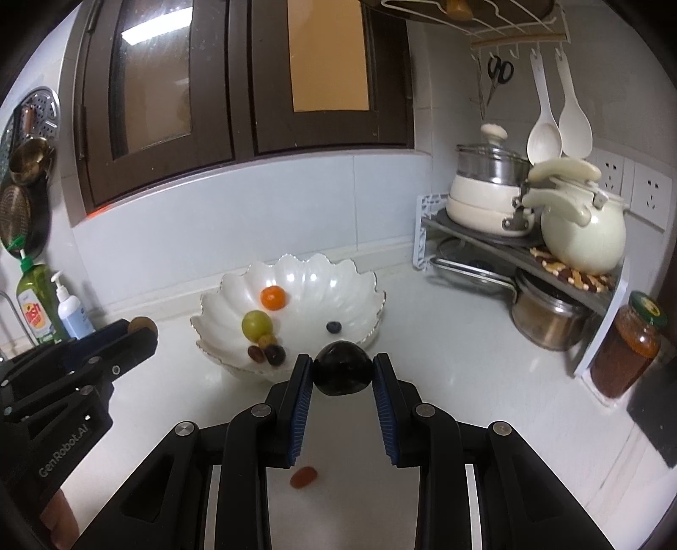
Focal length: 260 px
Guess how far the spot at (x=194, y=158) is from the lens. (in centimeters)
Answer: 39.9 centimetres
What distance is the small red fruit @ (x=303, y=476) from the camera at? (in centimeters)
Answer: 20.4 centimetres
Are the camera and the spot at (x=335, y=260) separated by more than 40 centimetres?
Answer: Yes
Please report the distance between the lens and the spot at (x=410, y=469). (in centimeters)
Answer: 21.4 centimetres
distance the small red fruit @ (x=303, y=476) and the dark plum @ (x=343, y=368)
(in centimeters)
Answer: 17.6 centimetres
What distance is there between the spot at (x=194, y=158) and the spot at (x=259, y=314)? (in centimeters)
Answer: 33.5 centimetres
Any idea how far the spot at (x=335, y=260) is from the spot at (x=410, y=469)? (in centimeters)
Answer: 41.0 centimetres
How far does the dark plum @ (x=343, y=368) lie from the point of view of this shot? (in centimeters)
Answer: 11.2 centimetres
